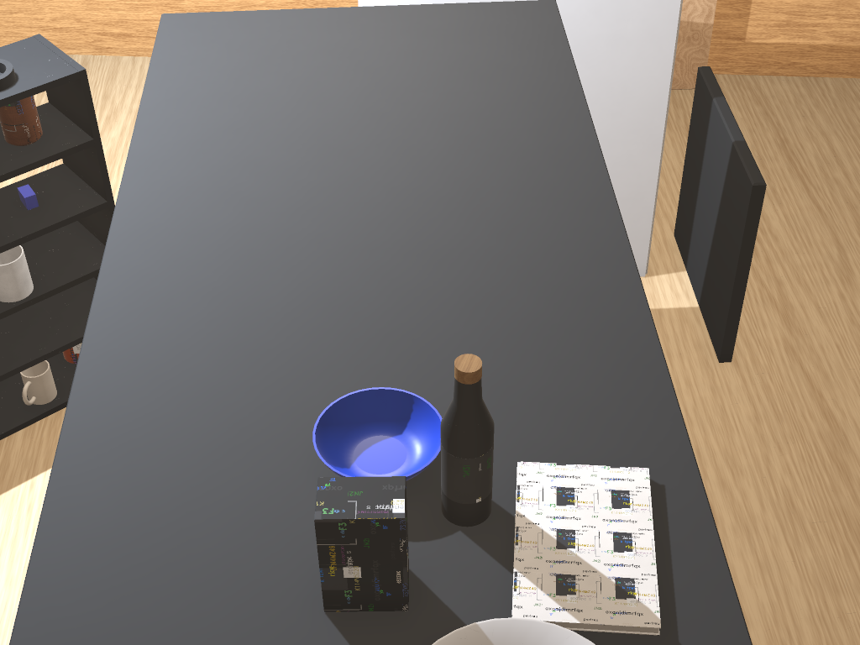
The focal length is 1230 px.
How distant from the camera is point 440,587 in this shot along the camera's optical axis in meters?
1.37

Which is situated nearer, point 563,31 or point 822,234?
point 563,31

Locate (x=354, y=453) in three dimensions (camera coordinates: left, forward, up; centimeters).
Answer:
(9.3, 152.4, -16.2)

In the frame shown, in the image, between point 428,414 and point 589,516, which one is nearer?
point 589,516

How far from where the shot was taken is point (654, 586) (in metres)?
1.35

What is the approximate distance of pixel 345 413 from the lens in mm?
1548

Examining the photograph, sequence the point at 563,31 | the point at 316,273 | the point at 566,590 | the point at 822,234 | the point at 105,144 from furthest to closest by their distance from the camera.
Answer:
the point at 105,144
the point at 822,234
the point at 563,31
the point at 316,273
the point at 566,590

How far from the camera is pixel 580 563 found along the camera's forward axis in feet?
4.52

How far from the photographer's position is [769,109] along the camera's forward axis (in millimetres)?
3887

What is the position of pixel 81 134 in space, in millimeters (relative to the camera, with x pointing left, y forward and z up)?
(733, 2584, 395)

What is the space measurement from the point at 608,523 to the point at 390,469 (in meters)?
0.27

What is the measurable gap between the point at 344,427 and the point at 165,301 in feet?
1.26

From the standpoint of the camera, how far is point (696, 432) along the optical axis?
9.186 ft

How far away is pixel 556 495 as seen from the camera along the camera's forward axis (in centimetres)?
145.4

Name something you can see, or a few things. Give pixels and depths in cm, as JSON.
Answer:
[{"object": "bottle", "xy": [467, 448], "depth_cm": 135.2}, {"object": "bowl", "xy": [378, 433], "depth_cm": 154.8}]

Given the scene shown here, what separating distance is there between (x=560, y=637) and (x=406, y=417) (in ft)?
1.22

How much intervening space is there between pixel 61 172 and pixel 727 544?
166.7 centimetres

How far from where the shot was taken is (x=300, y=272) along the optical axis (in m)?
1.81
